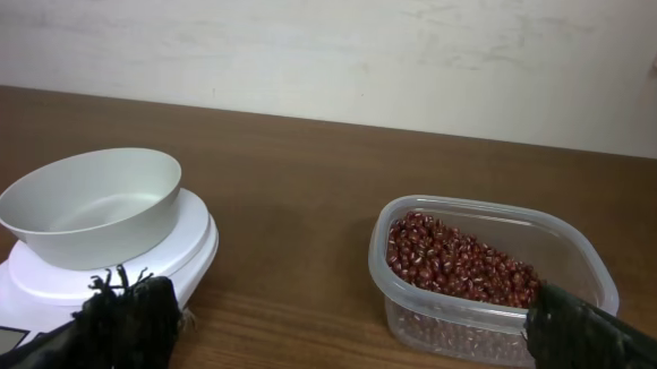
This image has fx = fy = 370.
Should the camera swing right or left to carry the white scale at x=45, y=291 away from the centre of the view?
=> right
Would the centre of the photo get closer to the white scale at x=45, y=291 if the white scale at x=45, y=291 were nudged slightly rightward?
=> yes
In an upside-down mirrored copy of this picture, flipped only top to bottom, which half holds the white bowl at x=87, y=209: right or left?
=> left
